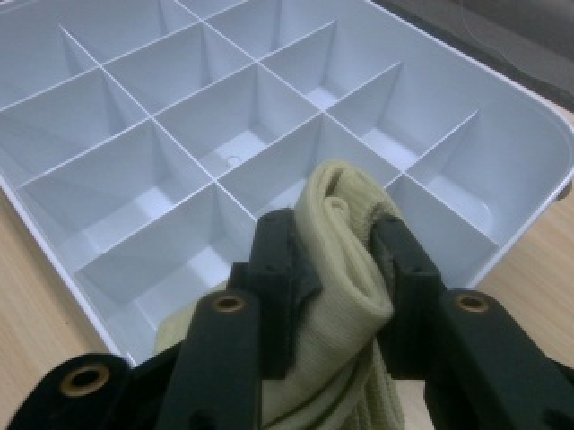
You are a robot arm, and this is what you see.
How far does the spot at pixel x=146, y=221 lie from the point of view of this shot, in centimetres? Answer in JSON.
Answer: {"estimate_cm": 25.1}
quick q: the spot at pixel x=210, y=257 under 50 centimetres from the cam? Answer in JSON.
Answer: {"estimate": true}
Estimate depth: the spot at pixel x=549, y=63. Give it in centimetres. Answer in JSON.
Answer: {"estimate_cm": 122.1}
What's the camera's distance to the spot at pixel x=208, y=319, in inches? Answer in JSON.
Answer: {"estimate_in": 2.5}
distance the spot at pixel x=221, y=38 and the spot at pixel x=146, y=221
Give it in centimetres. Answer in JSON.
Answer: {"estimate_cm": 13.5}
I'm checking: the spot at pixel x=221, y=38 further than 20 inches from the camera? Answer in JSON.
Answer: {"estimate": false}
